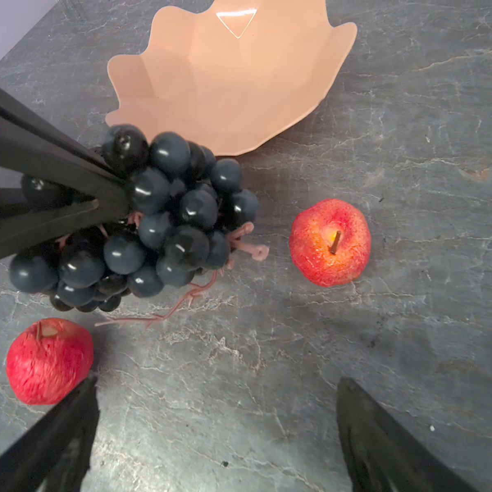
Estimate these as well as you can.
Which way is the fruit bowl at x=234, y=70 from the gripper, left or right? right
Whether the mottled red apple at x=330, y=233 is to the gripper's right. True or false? true
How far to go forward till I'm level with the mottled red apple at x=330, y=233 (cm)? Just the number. 10.3
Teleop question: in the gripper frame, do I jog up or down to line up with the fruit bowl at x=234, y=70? up
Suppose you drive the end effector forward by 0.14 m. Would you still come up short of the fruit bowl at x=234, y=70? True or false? true
